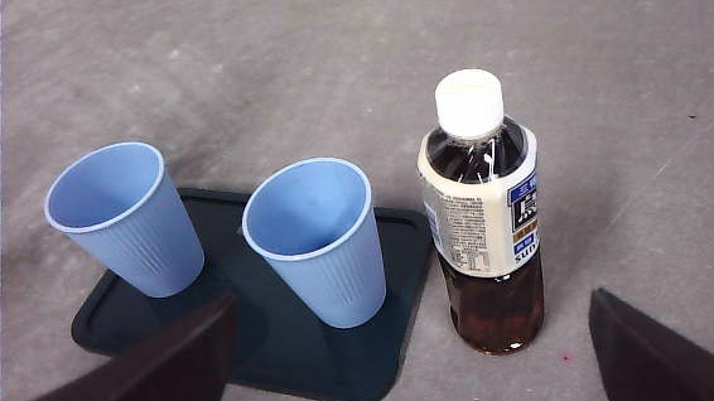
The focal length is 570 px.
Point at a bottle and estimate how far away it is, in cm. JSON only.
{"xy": [477, 159], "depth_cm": 26.5}
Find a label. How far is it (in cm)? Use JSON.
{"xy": [483, 225], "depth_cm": 28.2}
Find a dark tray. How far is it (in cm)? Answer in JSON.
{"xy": [290, 352], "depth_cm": 40.4}
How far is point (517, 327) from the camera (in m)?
0.363
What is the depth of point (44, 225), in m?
0.534
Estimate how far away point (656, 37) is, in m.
0.581
